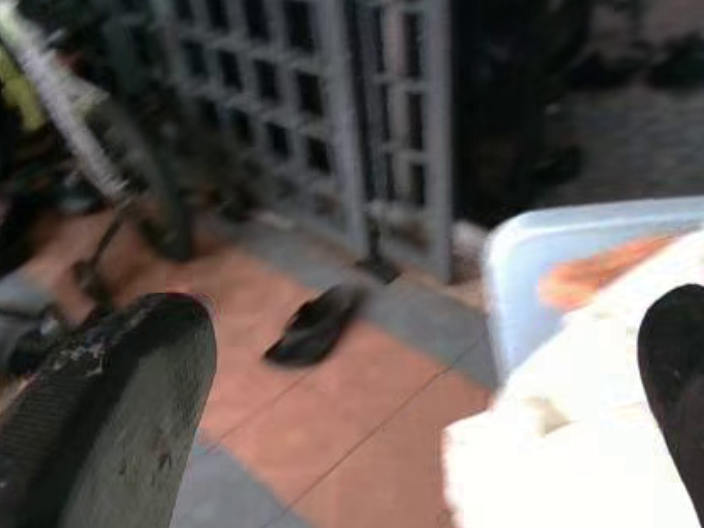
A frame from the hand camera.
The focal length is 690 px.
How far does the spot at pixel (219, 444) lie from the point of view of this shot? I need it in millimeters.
1133 millimeters.
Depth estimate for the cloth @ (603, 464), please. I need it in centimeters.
26.3 centimeters.
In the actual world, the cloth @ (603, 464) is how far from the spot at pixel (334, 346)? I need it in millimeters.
1020 millimeters.
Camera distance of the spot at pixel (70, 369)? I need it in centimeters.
7.2 centimeters.
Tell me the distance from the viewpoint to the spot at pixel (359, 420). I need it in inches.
44.6 inches.
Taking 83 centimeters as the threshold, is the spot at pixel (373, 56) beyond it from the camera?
Yep.
